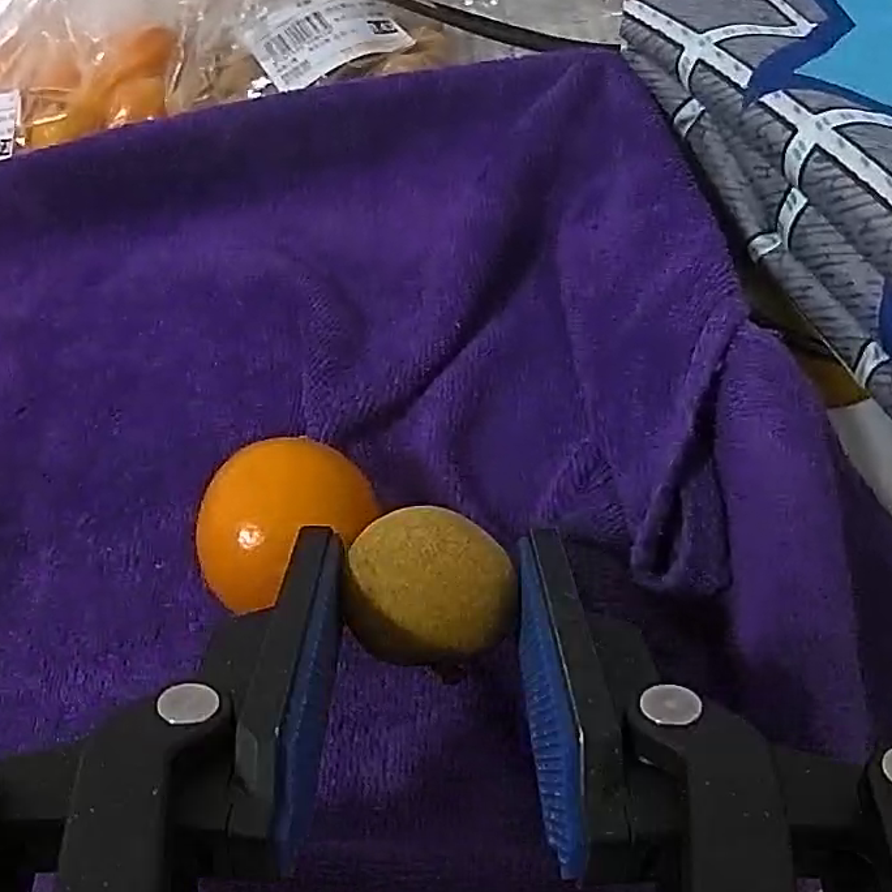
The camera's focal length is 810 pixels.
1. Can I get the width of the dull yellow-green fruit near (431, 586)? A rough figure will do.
approximately 1 inch
